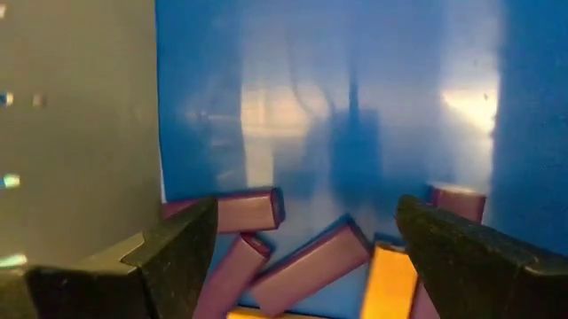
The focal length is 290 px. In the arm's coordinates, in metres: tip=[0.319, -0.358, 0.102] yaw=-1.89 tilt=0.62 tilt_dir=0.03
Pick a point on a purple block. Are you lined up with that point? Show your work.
Purple block: at (338, 252)
Spot straight below the gripper: (329, 215)
Offset right in the picture: about 0.004 m
Offset up in the picture: about -0.022 m
Picture right, in the arm's axes = (cos(yaw), sin(yaw)) = (cos(-1.89), sin(-1.89)) = (-0.314, -0.949)
Picture up, in the arm's axes = (-sin(yaw), cos(yaw)) = (0.949, -0.314)
Move = offset right * picture right + offset up * picture up = 0.004 * (-0.314, -0.949) + (-0.022) * (0.949, -0.314) = (-0.022, 0.003) m
Goal = tip + move = (0.319, -0.358) + (-0.022, 0.003) = (0.297, -0.355) m
Length of the move = sqrt((-0.022)^2 + 0.003^2) = 0.022 m
Lined up (within 0.02 m)? 0.022 >= 0.02, so no
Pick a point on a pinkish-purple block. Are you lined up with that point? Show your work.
Pinkish-purple block: at (251, 213)
Spot straight below the gripper: (329, 215)
Offset right in the picture: about -0.046 m
Offset up in the picture: about 0.000 m
Picture right, in the arm's axes = (cos(yaw), sin(yaw)) = (cos(-1.89), sin(-1.89)) = (-0.314, -0.949)
Picture up, in the arm's axes = (-sin(yaw), cos(yaw)) = (0.949, -0.314)
Move = offset right * picture right + offset up * picture up = -0.046 * (-0.314, -0.949) + 0.000 * (0.949, -0.314) = (0.014, 0.044) m
Goal = tip + move = (0.319, -0.358) + (0.014, 0.044) = (0.333, -0.314) m
Length of the move = sqrt(0.014^2 + 0.044^2) = 0.046 m
Lined up (within 0.02 m)? 0.046 >= 0.02, so no
